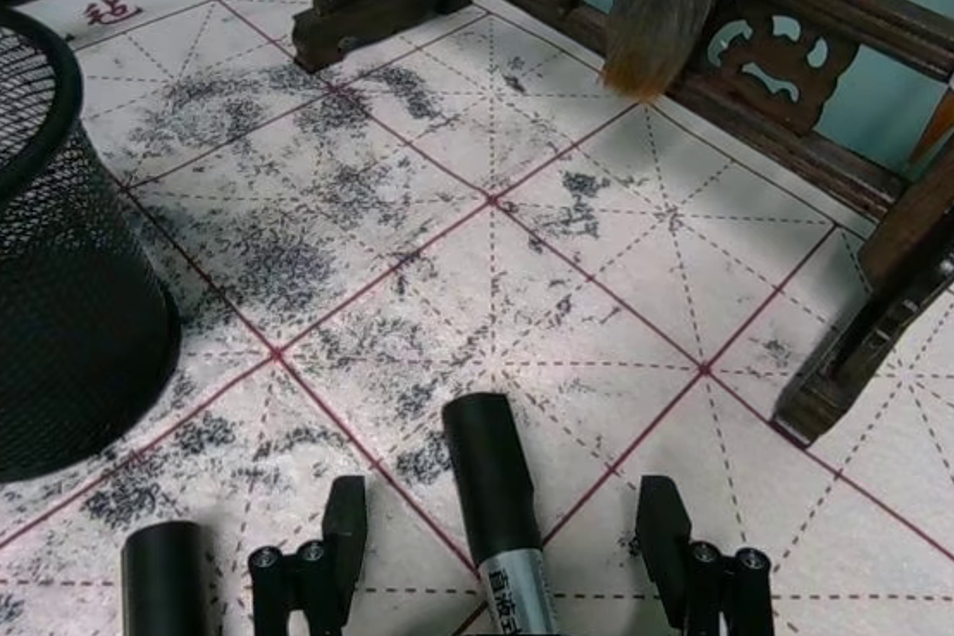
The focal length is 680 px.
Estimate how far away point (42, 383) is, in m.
0.168
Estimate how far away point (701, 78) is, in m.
0.223
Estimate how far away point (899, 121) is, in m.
0.294
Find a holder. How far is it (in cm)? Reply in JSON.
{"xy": [28, 250], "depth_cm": 14.6}
